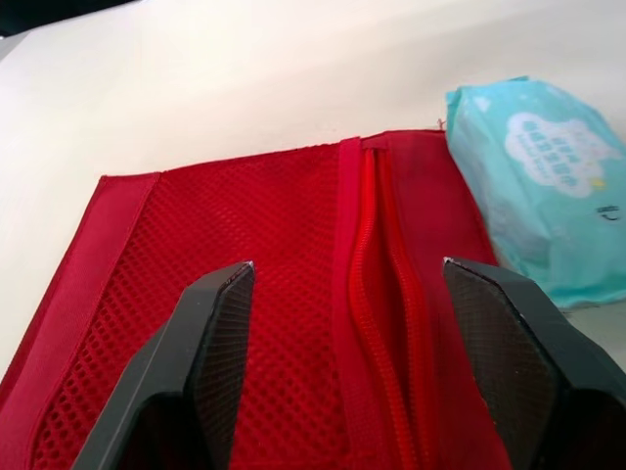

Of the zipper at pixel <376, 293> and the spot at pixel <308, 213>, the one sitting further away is the spot at pixel <308, 213>.
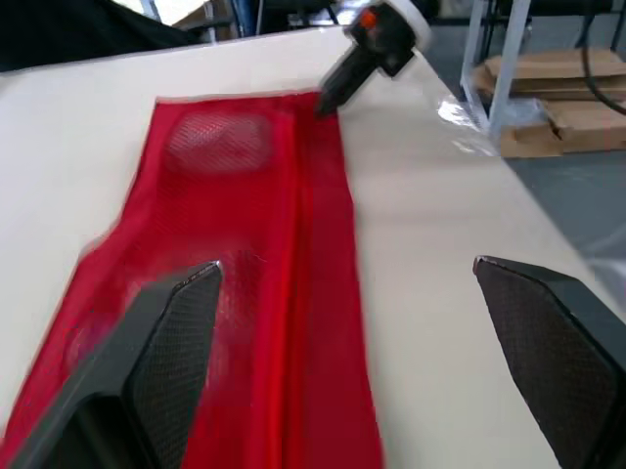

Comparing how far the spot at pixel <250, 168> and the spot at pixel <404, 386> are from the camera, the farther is the spot at pixel <250, 168>.
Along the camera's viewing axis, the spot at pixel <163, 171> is 30.1 centimeters out.
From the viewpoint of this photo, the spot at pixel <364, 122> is 34.8 centimeters away.
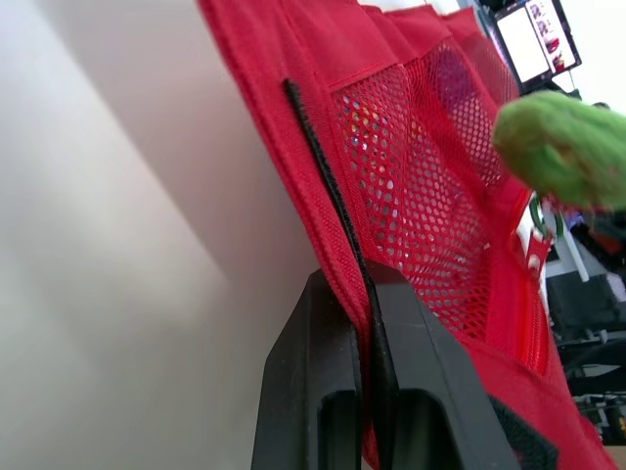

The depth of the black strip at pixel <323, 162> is 7.3 centimeters.
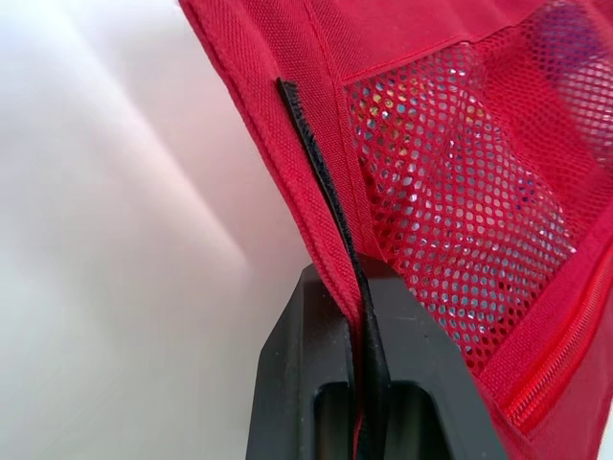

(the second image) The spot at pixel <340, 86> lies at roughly 33.8 centimeters from the camera.
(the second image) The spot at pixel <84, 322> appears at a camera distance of 21.3 centimeters.
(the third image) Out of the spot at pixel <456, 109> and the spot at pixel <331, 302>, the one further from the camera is the spot at pixel <456, 109>.
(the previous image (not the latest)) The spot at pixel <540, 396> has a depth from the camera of 11.9 centimeters.
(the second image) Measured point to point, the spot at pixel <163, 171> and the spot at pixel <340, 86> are 16.9 centimeters apart.
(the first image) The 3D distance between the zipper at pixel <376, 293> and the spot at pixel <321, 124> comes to 11.4 centimeters.
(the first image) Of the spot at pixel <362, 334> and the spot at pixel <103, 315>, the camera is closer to the spot at pixel <362, 334>.
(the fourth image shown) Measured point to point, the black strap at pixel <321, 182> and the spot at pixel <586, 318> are 11.1 centimeters apart.
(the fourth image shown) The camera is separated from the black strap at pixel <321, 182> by 7.2 centimeters.
